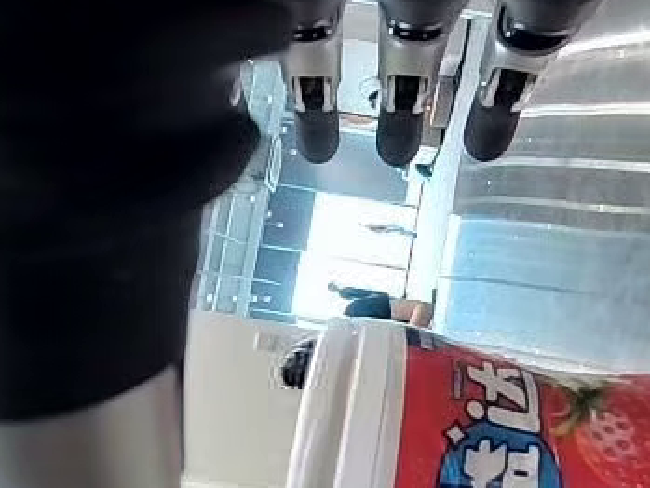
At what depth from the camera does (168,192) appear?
0.181ft

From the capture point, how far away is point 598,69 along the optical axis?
0.895ft

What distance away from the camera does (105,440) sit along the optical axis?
0.06m

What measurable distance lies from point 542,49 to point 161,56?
0.352 ft

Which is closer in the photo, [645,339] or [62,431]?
[62,431]

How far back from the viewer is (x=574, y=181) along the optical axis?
28.2cm

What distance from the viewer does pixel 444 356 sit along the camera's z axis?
127 mm

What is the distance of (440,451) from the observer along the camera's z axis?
0.374 ft

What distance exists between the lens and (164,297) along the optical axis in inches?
2.40

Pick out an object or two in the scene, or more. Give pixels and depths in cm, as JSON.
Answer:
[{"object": "gum", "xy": [514, 472], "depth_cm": 11.6}]

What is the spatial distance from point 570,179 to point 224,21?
266mm

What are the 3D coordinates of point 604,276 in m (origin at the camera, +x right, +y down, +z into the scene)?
(0.118, 0.014, 0.241)

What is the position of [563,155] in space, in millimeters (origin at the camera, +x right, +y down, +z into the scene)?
(124, -46, 298)

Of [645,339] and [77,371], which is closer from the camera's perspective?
[77,371]

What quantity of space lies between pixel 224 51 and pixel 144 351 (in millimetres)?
33

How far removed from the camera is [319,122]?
183mm

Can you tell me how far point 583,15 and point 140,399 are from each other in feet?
0.35

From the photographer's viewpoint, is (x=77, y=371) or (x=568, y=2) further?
(x=568, y=2)
